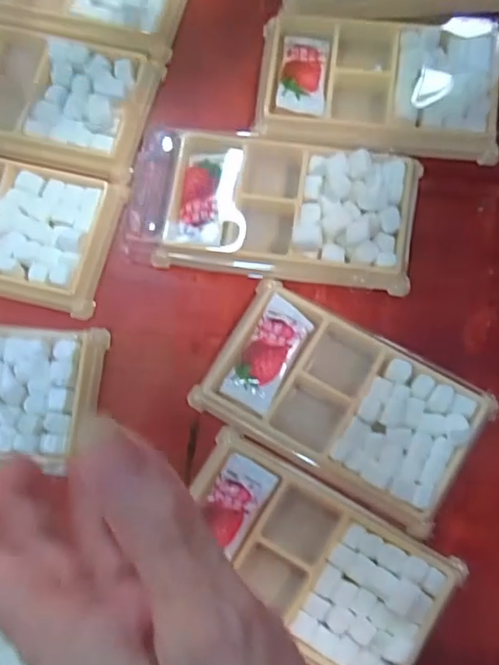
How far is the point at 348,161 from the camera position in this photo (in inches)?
12.30

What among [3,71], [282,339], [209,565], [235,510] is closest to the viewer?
[209,565]

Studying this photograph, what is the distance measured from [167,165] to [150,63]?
0.211 feet

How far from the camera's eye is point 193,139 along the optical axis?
12.88 inches

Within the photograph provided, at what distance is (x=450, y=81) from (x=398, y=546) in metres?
0.258

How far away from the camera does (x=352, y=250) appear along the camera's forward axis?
0.296m

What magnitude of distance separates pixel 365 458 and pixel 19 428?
0.172 m

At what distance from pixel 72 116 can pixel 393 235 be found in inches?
7.55

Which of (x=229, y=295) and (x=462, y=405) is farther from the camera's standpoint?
(x=229, y=295)

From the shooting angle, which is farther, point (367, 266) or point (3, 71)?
point (3, 71)

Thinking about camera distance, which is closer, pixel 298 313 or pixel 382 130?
pixel 298 313

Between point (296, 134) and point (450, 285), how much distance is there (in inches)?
4.78

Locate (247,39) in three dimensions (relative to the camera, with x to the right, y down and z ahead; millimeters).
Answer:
(0, -171, 377)

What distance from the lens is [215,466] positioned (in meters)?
0.258

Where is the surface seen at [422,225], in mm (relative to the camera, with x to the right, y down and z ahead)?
(96, -55, 315)

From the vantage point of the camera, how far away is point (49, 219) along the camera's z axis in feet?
1.034

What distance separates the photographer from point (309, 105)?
1.096 feet

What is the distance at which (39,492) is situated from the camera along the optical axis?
0.618 feet

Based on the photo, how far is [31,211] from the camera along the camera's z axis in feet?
1.041

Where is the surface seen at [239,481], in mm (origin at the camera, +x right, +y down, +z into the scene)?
(-5, 74, 252)

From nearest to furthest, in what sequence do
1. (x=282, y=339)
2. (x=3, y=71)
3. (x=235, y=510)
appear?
(x=235, y=510) < (x=282, y=339) < (x=3, y=71)

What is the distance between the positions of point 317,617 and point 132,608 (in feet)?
0.435

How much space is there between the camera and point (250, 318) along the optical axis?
290 millimetres
